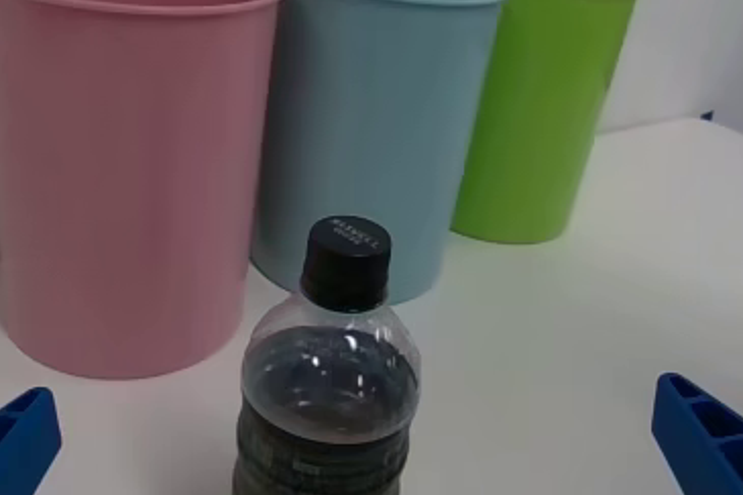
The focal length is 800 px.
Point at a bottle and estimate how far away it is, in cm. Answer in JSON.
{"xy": [324, 441], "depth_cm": 28.2}
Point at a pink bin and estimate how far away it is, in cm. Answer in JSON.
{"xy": [123, 157], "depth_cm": 40.9}
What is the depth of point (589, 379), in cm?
52.9
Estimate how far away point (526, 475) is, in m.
0.442
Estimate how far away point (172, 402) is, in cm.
46.0
